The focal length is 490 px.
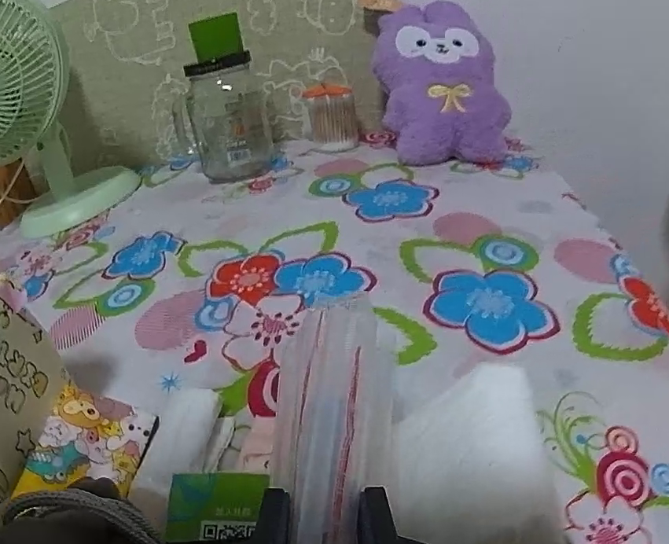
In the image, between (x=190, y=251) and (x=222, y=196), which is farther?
(x=222, y=196)

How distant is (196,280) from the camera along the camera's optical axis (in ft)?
1.14

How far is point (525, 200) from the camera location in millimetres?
409

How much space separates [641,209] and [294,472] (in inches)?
29.51

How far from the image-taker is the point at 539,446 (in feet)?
0.39

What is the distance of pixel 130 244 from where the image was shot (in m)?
0.43

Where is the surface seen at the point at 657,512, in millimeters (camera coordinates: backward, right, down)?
(-151, 138, 91)

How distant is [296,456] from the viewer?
0.378 ft

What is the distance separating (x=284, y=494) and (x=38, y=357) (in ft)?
0.53

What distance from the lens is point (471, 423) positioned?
13.1 centimetres

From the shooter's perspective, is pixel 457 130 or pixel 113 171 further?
pixel 113 171

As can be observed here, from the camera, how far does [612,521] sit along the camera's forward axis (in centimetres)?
15.2

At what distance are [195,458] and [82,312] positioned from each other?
0.20 m

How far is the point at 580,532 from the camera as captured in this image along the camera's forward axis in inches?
5.96

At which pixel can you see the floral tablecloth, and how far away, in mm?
(405, 252), 343 mm

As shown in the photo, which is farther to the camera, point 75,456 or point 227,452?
point 227,452

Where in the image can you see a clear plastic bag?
(334, 409)

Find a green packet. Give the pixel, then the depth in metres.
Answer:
(216, 508), 0.146 metres

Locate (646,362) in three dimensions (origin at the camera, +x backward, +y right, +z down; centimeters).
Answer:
(-22.4, 17.3, 4.0)

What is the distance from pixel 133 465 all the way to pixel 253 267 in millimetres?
190

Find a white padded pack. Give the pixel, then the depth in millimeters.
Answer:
(476, 464), 119 millimeters
